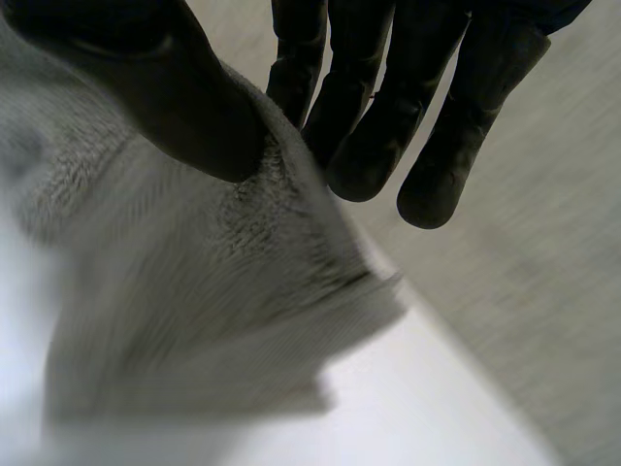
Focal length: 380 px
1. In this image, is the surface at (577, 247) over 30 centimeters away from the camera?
Yes
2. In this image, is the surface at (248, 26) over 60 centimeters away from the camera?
Yes
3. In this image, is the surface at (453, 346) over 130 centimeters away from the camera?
No
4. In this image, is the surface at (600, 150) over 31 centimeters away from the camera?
Yes
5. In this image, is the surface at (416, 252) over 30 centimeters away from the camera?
Yes
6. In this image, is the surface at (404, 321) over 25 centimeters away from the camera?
Yes
